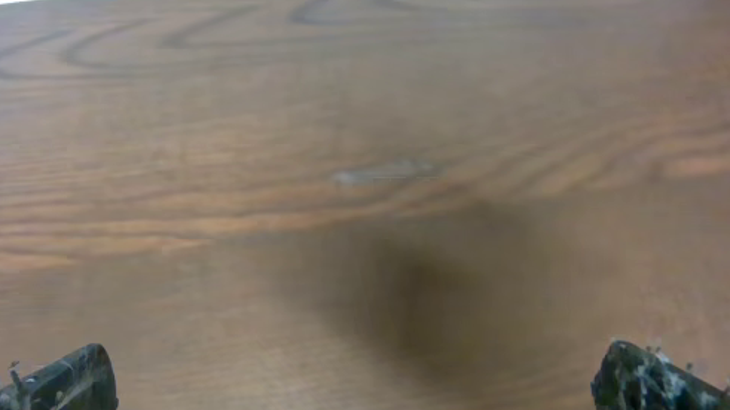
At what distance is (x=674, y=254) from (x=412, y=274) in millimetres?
195

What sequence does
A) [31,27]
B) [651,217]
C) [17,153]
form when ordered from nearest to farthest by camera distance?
1. [651,217]
2. [17,153]
3. [31,27]

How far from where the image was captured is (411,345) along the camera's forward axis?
326mm

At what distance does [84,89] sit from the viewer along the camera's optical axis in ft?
1.509

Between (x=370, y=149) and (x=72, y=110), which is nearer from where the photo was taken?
(x=370, y=149)

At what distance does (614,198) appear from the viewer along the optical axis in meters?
0.389

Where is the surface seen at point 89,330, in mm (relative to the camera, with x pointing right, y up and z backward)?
(-196, -90, -332)

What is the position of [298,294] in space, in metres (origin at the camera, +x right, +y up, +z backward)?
(-0.049, -0.065, -0.347)

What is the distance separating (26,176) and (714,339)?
548mm

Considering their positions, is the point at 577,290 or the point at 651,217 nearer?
the point at 577,290

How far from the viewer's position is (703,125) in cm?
42.8

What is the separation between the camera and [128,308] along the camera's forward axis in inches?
13.46

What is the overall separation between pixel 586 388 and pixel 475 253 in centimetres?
11.5

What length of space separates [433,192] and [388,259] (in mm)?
71

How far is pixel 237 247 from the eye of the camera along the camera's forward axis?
1.206 feet

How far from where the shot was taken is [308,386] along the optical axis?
312 millimetres

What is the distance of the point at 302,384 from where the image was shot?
1.028 ft

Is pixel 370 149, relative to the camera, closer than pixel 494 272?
No

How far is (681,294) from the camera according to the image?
345mm

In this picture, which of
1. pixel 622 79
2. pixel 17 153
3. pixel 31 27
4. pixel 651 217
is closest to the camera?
pixel 651 217

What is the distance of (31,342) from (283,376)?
18.3cm

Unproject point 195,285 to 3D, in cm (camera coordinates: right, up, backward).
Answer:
(-12.6, -6.0, -35.1)

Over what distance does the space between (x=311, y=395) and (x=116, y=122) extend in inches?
12.10
